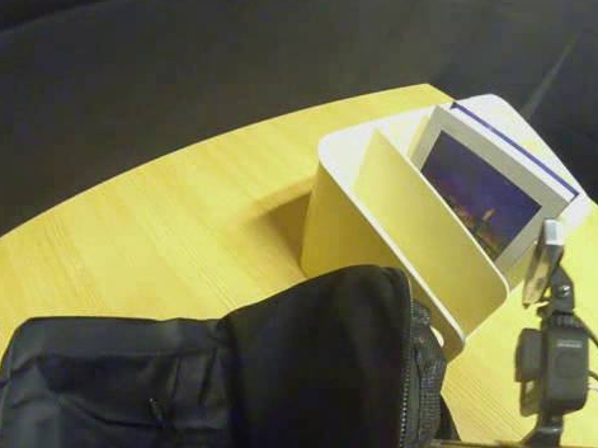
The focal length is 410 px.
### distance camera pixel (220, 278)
It's about 479 mm away.

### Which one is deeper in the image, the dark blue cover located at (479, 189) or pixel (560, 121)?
That would be pixel (560, 121).

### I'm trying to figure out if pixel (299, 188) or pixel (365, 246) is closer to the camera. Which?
Should be pixel (365, 246).

